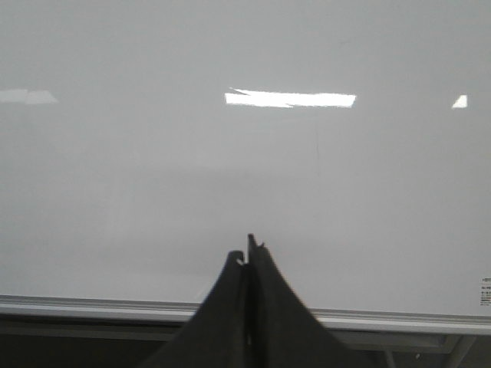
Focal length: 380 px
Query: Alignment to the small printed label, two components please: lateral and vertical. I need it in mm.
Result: right 235, then down 168
